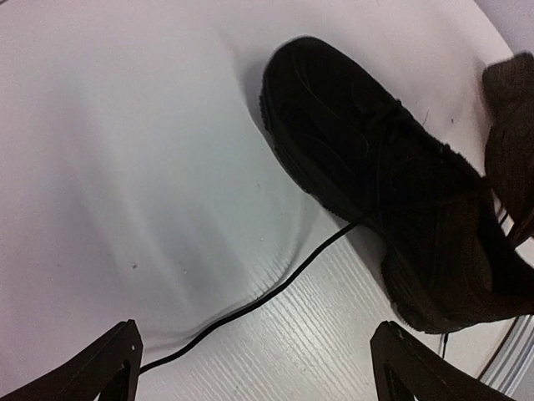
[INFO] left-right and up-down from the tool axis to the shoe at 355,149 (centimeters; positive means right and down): [5.8, -4.0]
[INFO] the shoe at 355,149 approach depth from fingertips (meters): 0.101
